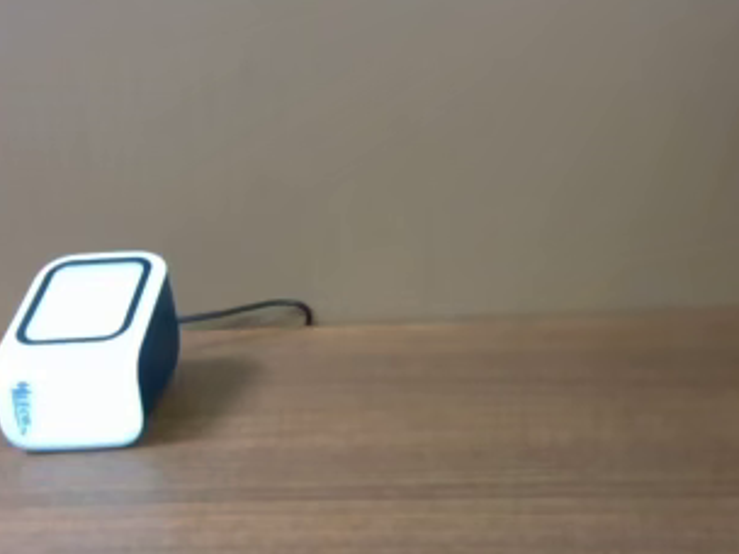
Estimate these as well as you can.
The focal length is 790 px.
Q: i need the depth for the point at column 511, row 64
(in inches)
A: Somewhere near 22.0 inches.
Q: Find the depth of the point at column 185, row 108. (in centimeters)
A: The depth is 59.7 centimeters.
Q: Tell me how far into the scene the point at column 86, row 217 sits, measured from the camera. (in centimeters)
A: Depth: 63.9 centimeters.
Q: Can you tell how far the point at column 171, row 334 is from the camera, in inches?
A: Somewhere near 22.1 inches.
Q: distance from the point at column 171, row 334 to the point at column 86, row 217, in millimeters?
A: My estimate is 140 millimeters.
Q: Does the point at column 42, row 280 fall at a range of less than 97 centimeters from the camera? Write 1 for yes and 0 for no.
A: 1
